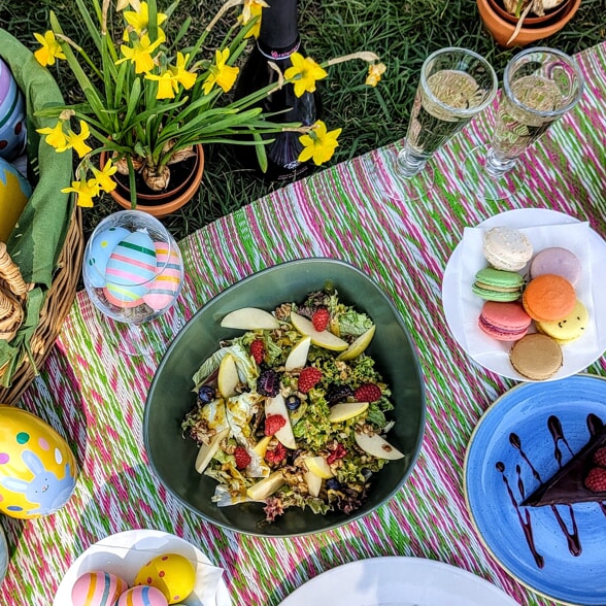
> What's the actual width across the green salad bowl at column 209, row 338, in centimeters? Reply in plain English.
Width-wise, the green salad bowl at column 209, row 338 comes in at 23.4 cm.
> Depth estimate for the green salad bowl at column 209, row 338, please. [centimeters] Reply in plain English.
In camera coordinates, the green salad bowl at column 209, row 338 has a depth of 84.8 cm.
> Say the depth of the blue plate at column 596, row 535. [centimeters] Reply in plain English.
From where the picture was taken, the blue plate at column 596, row 535 is about 80.4 cm away.
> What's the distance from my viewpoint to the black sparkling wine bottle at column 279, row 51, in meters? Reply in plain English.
In camera coordinates, the black sparkling wine bottle at column 279, row 51 has a depth of 0.838 m.
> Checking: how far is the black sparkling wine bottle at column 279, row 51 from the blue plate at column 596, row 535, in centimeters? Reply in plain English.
In the real scene, the black sparkling wine bottle at column 279, row 51 and the blue plate at column 596, row 535 are separated by 50.7 cm, point to point.
